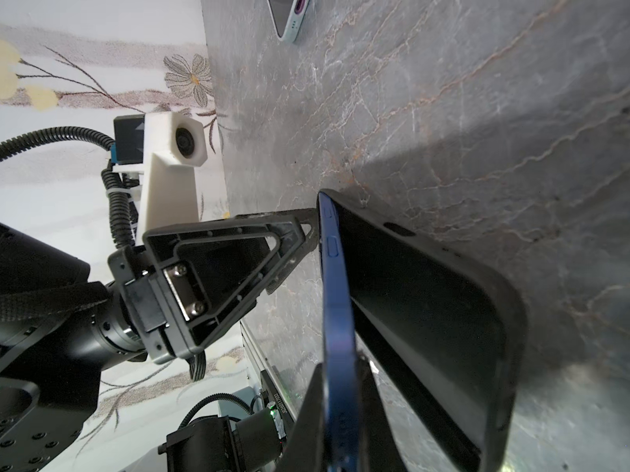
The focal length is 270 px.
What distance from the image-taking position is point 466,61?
0.092m

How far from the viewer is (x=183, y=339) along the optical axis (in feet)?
0.497

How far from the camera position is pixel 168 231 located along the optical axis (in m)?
0.147

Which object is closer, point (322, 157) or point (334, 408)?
point (334, 408)

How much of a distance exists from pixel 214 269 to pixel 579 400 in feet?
0.567

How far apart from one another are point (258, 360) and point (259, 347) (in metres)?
0.028

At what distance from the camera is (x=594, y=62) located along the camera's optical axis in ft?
0.203

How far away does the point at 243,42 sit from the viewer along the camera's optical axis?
0.337m

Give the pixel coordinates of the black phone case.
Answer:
[425, 306]

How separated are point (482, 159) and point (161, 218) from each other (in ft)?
0.616

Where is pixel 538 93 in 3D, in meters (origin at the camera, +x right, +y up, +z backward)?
(0.069, 0.041, -0.074)

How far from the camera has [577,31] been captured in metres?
0.064

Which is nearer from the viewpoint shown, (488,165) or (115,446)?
(488,165)

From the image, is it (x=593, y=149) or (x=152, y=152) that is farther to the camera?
(x=152, y=152)

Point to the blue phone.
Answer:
[337, 286]

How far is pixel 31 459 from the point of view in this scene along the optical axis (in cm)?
20.4

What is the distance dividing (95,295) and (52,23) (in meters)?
0.582

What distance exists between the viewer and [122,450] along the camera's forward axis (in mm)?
638

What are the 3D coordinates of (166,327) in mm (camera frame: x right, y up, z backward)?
(-79, -46, -155)
